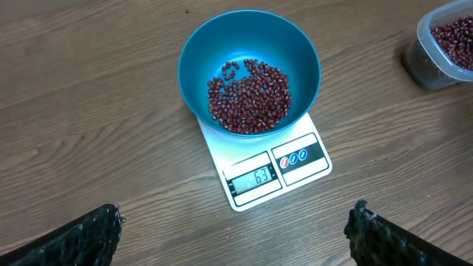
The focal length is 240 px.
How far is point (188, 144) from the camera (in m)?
0.360
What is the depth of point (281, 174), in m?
0.331
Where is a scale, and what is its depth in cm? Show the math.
Pixel: (267, 165)
Edges: (216, 166), (314, 126)
Apparent size = sqrt((314 - 216)^2 + (166 - 126)^2) = 106 px
Real size: about 15.1 cm
Distance = focal length * real size / apparent size = 240 * 15.1 / 106 = 34.2 cm
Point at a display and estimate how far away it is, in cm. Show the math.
Pixel: (256, 177)
Edges: (234, 187), (269, 172)
Apparent size = sqrt((269 - 234)^2 + (187 - 172)^2) = 38 px
Real size: about 5.1 cm
Distance = focal length * real size / apparent size = 240 * 5.1 / 38 = 32.2 cm
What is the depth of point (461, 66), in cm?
36.1
